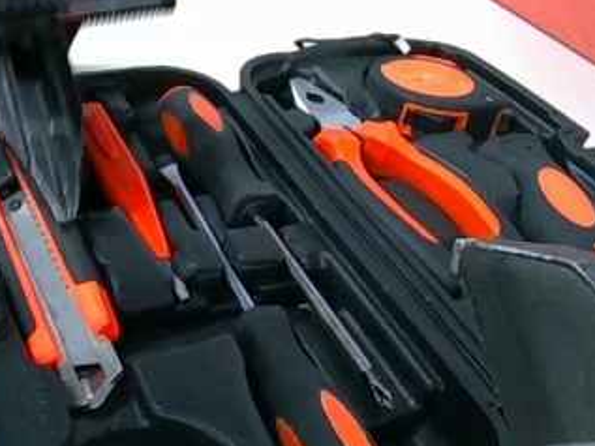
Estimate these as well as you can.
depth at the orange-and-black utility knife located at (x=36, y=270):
23.8 cm
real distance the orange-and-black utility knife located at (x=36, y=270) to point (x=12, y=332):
2.7 cm
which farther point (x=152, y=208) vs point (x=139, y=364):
point (x=152, y=208)
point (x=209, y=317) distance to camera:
25.1 cm
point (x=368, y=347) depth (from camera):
25.1 cm
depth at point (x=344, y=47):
39.9 cm
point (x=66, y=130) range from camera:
25.3 cm
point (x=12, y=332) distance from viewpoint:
21.8 cm
